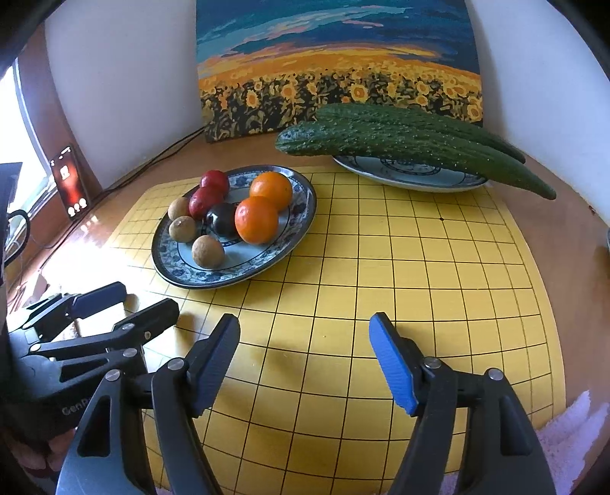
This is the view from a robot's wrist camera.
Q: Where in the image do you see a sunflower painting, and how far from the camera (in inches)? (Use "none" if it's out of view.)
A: (x=335, y=64), 10.6 inches
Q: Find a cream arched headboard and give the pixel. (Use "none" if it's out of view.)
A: none
